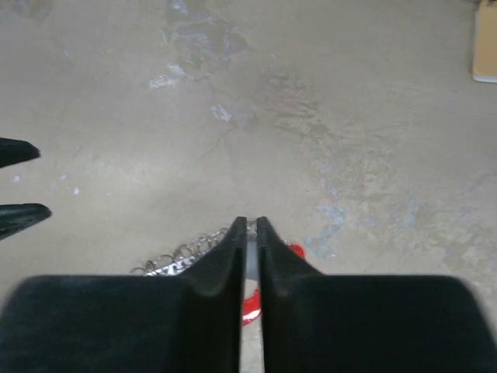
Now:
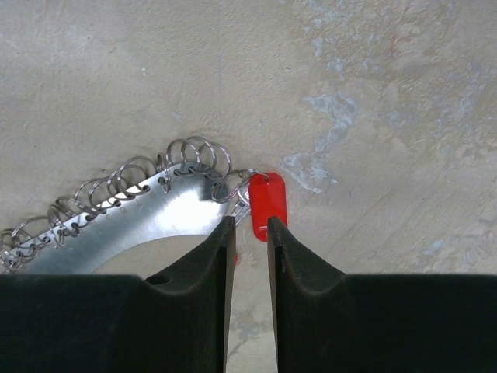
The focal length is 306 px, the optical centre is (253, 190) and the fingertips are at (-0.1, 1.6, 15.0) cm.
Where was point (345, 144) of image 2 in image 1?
[340, 233]
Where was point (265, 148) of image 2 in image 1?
[294, 231]
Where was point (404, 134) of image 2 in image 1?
[374, 230]
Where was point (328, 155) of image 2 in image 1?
[330, 239]
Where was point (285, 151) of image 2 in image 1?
[305, 234]
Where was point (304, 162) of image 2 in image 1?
[315, 242]
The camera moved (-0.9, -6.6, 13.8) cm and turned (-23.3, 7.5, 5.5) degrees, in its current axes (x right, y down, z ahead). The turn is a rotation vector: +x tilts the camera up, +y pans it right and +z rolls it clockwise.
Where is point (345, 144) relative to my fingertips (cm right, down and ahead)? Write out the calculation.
Match in image 1: (340, 233)
Lens distortion: small
Without the rotation = (340, 233) rotated by (23.3, -7.5, -5.5) degrees = (297, 100)
Parallax in x = 297 - 345 = -48 px
Pixels from centre = 297 - 253 = 44 px
Depth = (focal length * move right - pixels from centre * move ahead) / parallax = (306 * (-0.9) - 44 * 13.8) / (-48) = (-275.4 - 607.2) / (-48) = -882.6 / (-48) = 18.4 cm
Right of the camera = (x - centre x) * depth / focal length = (345 - 253) * 18.4 / 306 = 5.5 cm
Down from the camera = (y - centre y) * depth / focal length = (144 - 190) * 18.4 / 306 = -2.8 cm
Offset = (right, down, depth) - fingertips = (5.5, -2.8, 18.4) - (-0.1, 1.6, 15.0) = (5.6, -4.4, 3.4) cm
Would closing now pinch that exact spot? no
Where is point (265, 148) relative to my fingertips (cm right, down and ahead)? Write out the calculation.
Match in image 1: (294, 231)
Lens distortion: small
Without the rotation = (294, 231) rotated by (23.3, -7.5, -5.5) degrees = (252, 102)
Parallax in y = 102 - 148 = -46 px
Pixels from centre = 102 - 190 = -88 px
Depth = (focal length * move down - pixels from centre * move ahead) / parallax = (306 * (-6.6) - (-88) * 13.8) / (-46) = (-2019.6 - (-1214.4)) / (-46) = -805.2 / (-46) = 17.5 cm
Right of the camera = (x - centre x) * depth / focal length = (265 - 253) * 17.5 / 306 = 0.7 cm
Down from the camera = (y - centre y) * depth / focal length = (148 - 190) * 17.5 / 306 = -2.4 cm
Offset = (right, down, depth) - fingertips = (0.7, -2.4, 17.5) - (-0.1, 1.6, 15.0) = (0.8, -4.0, 2.5) cm
Would closing now pinch that exact spot? no
